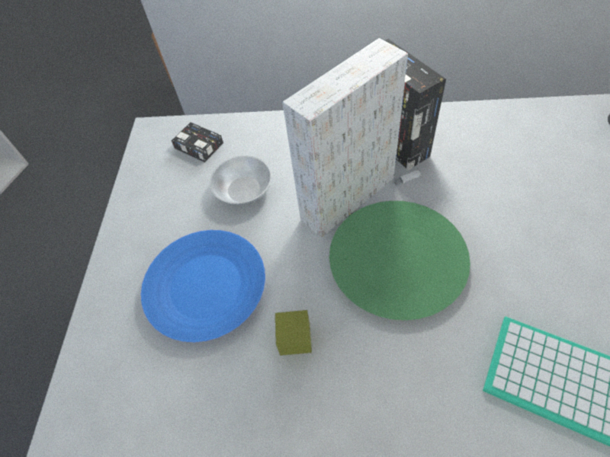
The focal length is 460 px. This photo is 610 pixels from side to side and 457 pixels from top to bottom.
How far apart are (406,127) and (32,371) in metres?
1.559

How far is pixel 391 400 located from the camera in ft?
2.332

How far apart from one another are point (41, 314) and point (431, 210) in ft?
5.184

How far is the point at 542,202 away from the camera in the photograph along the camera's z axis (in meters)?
0.893

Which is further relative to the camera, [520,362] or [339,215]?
[339,215]

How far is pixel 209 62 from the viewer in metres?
1.360

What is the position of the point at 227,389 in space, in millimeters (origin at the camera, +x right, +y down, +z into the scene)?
(-123, 257, 740)

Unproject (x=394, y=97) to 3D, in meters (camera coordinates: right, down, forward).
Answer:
(0.147, -0.216, 0.760)

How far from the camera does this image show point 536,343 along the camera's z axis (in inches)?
28.52

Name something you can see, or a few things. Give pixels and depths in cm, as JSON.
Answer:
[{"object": "plug", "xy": [406, 177], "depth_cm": 94.0}, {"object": "bowl", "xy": [241, 180], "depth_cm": 98.2}, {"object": "box", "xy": [345, 134], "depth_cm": 72.6}, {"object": "plate", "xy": [203, 286], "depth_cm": 84.5}]

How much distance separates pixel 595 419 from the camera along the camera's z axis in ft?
2.158

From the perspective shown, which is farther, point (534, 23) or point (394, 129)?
point (534, 23)

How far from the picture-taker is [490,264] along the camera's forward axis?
32.56 inches

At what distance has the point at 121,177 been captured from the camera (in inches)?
40.17

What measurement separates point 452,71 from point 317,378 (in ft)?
3.387

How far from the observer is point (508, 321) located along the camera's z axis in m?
0.751

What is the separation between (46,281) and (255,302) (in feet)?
4.680

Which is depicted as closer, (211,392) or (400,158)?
(211,392)
